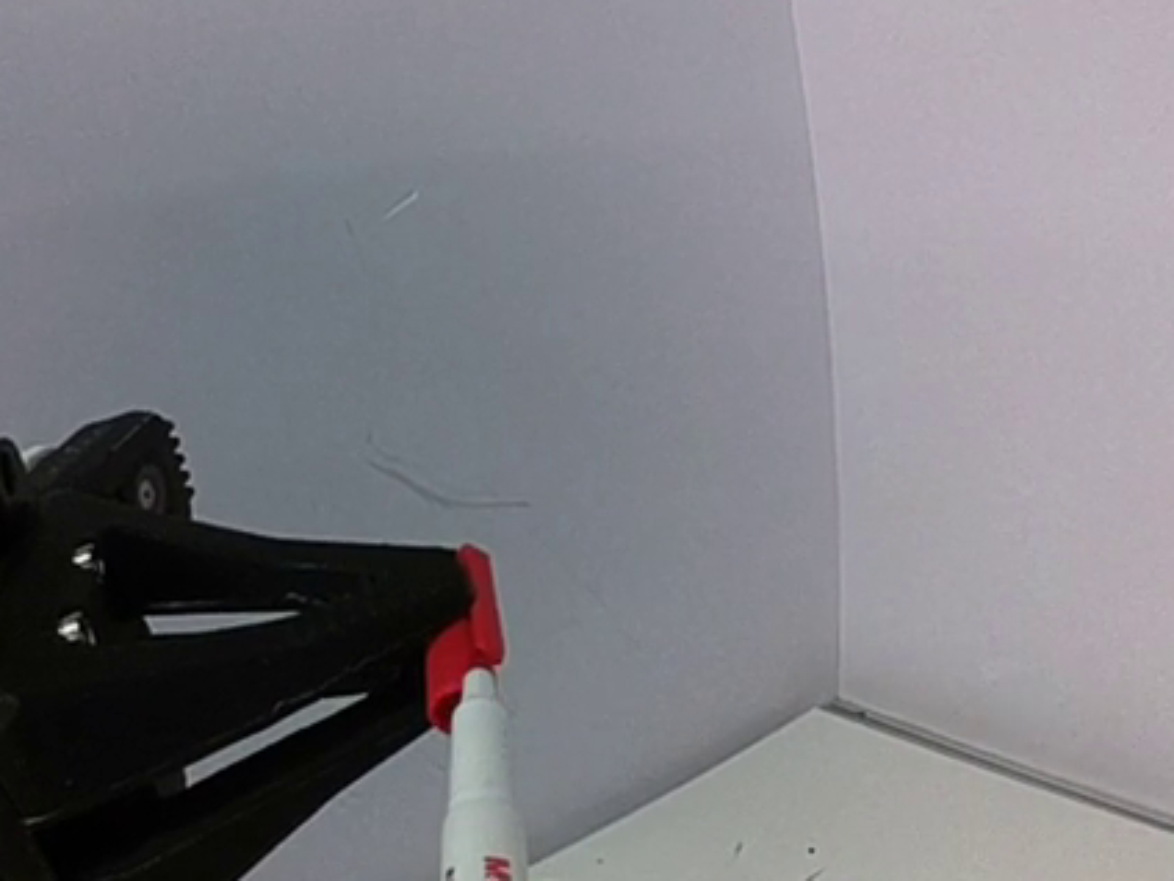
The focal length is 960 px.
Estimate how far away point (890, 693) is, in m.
0.791
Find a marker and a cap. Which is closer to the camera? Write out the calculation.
Marker: pixel (485, 874), depth ~ 9.9 cm
Cap: pixel (483, 627), depth ~ 15.3 cm
Depths: 9.9 < 15.3
Closer: marker
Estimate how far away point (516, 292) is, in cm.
60.7
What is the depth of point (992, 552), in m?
0.674
